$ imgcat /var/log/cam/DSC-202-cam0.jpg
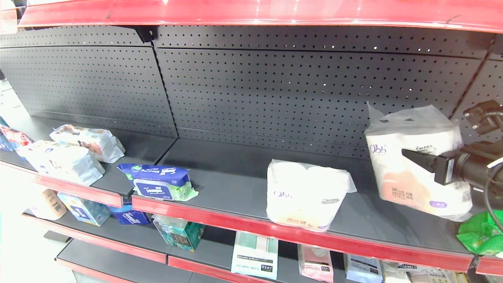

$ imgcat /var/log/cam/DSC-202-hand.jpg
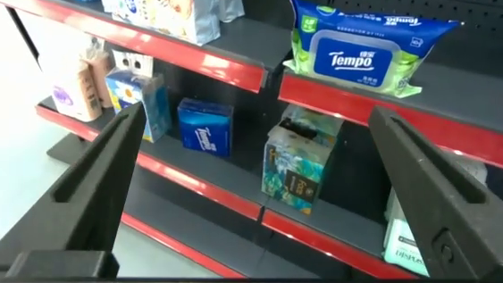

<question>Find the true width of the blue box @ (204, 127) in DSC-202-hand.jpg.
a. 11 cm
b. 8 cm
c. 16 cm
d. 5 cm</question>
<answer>c</answer>
